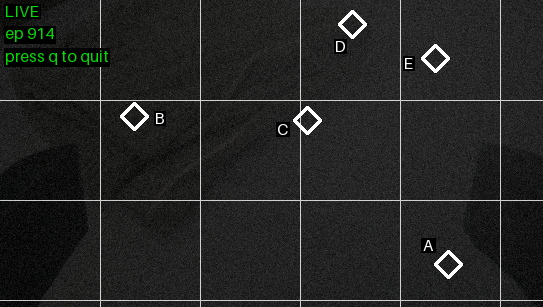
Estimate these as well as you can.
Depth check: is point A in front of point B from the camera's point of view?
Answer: Yes.
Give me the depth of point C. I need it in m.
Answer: 0.263m.
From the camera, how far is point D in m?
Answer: 0.251m.
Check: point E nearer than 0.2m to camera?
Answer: No.
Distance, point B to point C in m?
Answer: 0.112m.
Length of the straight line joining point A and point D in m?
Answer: 0.149m.
